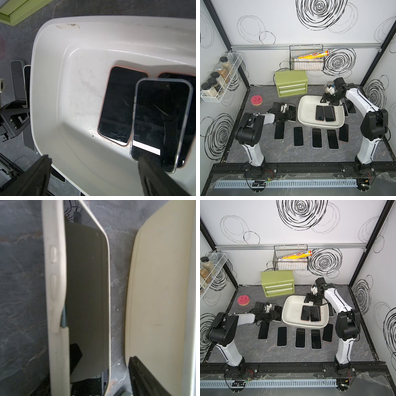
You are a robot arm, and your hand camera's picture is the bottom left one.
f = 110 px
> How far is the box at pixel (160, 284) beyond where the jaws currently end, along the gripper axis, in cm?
It's 3.9cm.
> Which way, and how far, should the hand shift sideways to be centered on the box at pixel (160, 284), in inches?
Looks like 2.4in to the right.
